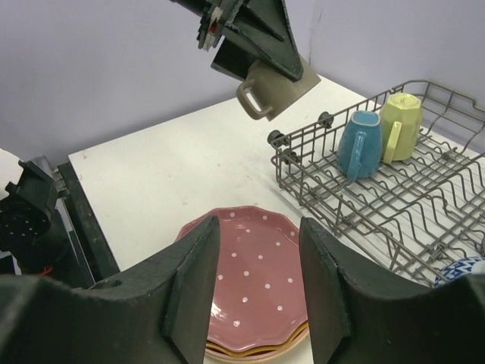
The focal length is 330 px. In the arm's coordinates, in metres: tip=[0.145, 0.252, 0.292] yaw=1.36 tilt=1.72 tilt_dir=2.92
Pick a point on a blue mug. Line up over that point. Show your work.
Blue mug: pixel (360, 143)
Where the gripper would land: below the image
Offset right in the image ≈ 0.162 m
Offset up in the image ≈ 0.359 m
Image right, in the arm's axes = (cos(yaw), sin(yaw)) = (cos(1.36), sin(1.36)) = (0.209, 0.978)
Image up, in the arm's axes = (-sin(yaw), cos(yaw)) = (-0.978, 0.209)
Move = offset right × image right + offset up × image up = 0.162 × (0.209, 0.978) + 0.359 × (-0.978, 0.209) = (-0.317, 0.233) m
New position = tip + move = (0.145, 0.252) + (-0.317, 0.233) = (-0.172, 0.485) m
Length of the move = √((-0.317)² + 0.233²) = 0.393 m
Lined up to begin with (within 0.02 m)? 0.393 ≥ 0.02, so no
